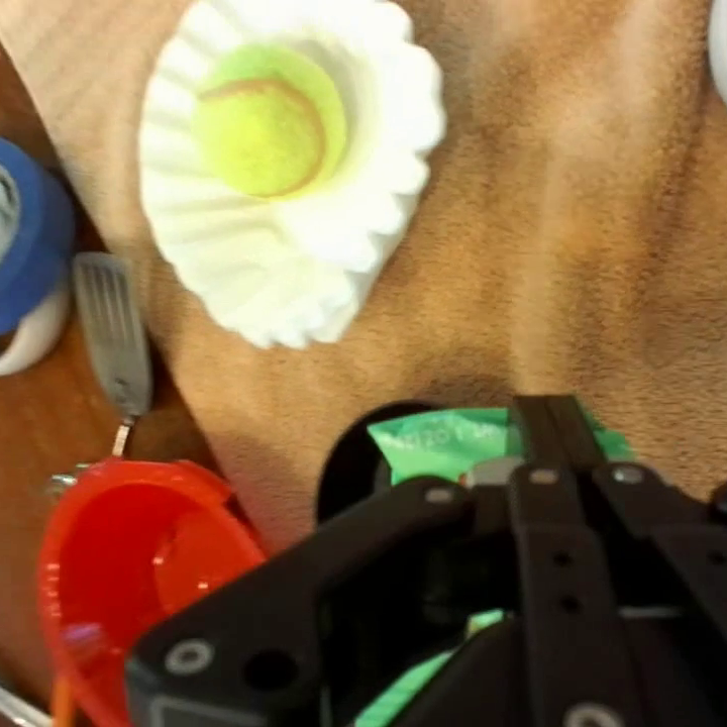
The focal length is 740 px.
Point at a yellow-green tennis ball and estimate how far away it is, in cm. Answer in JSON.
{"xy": [271, 134], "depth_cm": 29.8}
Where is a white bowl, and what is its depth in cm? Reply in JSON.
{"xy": [280, 258], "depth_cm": 34.7}
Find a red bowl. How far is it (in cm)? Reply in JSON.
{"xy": [149, 538], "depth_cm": 40.0}
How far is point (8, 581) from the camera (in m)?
0.450
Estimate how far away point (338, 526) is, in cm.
11.1
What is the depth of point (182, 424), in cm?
39.5
